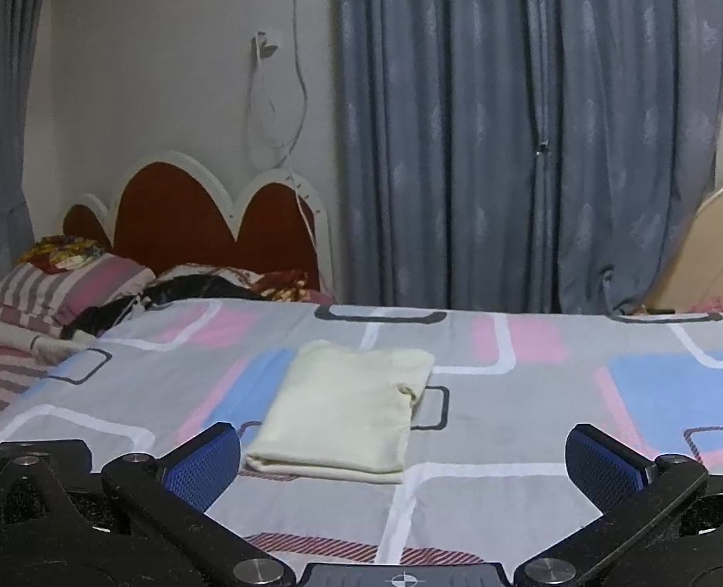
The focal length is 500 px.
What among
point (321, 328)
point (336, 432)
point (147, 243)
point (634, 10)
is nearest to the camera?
point (336, 432)

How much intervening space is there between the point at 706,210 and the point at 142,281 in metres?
2.095

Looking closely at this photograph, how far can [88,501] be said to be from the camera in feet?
0.255

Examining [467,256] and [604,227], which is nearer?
[604,227]

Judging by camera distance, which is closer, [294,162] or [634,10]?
[634,10]

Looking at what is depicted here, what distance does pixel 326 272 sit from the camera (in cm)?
189.7

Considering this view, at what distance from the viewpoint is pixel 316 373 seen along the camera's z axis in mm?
655

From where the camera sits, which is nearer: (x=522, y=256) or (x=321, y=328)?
(x=321, y=328)

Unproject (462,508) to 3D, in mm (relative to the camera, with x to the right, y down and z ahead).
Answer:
(98, 214, 454)

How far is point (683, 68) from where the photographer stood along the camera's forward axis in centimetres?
126.9

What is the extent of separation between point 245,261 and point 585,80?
1.417 m

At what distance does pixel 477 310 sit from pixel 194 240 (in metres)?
1.158

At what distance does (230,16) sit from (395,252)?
1.161 m

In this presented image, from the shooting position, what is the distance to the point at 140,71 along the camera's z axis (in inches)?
73.36

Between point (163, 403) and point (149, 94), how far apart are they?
1.707 meters

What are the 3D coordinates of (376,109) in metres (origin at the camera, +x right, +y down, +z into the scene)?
(0.042, -0.625, 1.608)

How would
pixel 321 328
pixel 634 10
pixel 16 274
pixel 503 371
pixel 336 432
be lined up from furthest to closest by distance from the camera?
pixel 16 274 → pixel 634 10 → pixel 321 328 → pixel 503 371 → pixel 336 432

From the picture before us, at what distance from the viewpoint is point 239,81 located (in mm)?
1792

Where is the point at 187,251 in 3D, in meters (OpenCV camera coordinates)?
(-0.725, -0.176, 1.980)

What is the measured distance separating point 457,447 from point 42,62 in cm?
259.0

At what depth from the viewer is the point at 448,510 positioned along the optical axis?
1.487 feet

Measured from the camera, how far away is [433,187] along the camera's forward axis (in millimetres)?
1646

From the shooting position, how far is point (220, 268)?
5.785 ft
